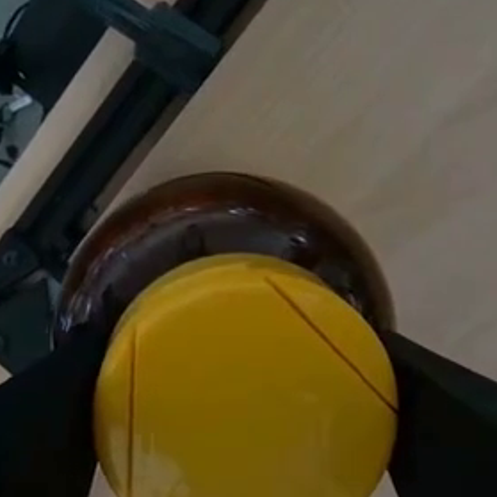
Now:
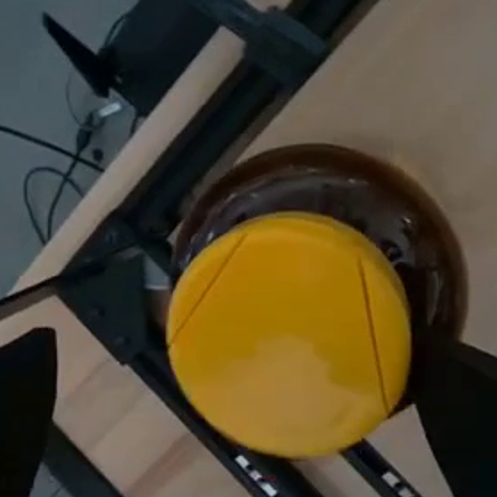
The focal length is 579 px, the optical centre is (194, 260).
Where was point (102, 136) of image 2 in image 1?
[14, 131]
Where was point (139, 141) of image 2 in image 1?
[29, 158]
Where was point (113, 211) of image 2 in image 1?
[7, 231]
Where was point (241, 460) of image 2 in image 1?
hidden
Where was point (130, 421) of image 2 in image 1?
hidden
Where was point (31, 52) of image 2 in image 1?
out of view
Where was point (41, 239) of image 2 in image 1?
out of view
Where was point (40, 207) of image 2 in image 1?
out of view
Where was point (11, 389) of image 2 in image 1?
on the gripper
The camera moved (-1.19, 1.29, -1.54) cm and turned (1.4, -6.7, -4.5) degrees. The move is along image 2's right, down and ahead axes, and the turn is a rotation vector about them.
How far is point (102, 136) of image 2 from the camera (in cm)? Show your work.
Same point in image 1: (14, 131)
Lens distortion: small
Without the rotation = (14, 131) rotated by (-1.4, 6.7, 4.5) degrees = (96, 138)
Shift in x = 96 − 102 = -6 px, too small to triangulate
Estimated depth ≈ 126.1 cm
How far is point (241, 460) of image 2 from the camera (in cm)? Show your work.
Same point in image 1: hidden, so can't triangulate
Estimated depth ≈ 30.1 cm
